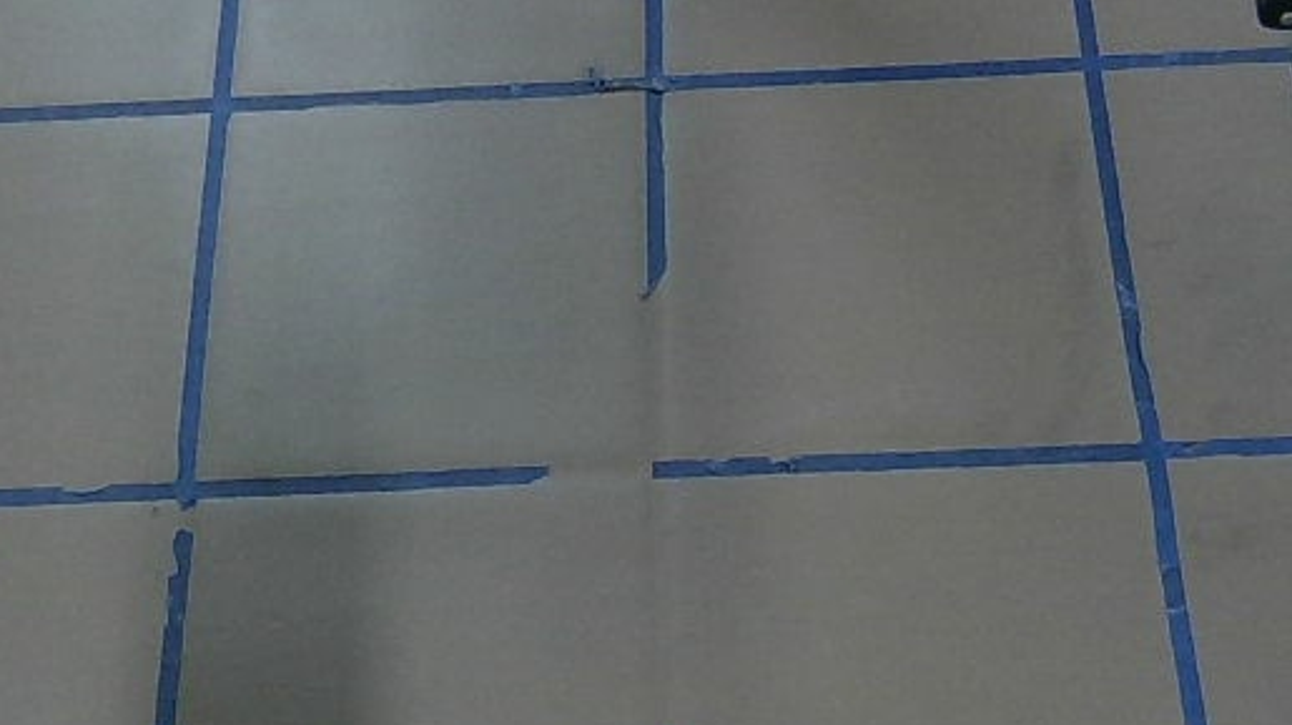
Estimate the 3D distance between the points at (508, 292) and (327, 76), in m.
0.178
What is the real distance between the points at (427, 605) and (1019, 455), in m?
0.303
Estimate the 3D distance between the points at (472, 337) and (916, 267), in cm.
23.7
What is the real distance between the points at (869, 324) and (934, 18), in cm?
20.3
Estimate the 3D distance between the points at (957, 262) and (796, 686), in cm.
24.9
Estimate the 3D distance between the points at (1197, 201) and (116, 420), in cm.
58.3
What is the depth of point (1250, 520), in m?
0.860
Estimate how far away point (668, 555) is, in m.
0.865
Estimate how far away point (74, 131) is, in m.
0.993
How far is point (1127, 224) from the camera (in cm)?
93.0
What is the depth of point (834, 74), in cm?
97.9
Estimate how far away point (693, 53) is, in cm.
98.7
